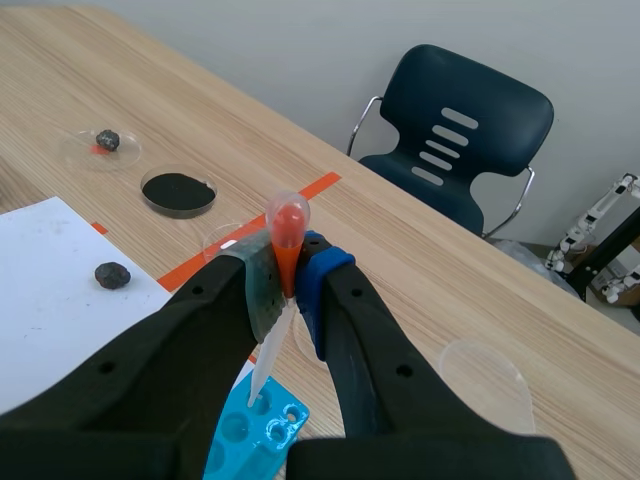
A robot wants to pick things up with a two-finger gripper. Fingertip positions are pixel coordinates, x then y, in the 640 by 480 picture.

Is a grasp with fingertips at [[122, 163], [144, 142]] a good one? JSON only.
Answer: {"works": false, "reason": "misses"}

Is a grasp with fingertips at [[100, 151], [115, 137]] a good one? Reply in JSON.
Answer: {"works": true}

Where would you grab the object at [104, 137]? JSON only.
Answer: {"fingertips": [[90, 137], [126, 150]]}

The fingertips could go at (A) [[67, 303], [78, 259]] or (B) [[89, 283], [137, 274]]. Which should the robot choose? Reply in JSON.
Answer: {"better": "B", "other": "misses"}

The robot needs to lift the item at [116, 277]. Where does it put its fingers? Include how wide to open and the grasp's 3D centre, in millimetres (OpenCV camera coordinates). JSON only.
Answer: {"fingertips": [[96, 263], [130, 295]], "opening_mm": 50, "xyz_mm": [-200, 39, 365]}

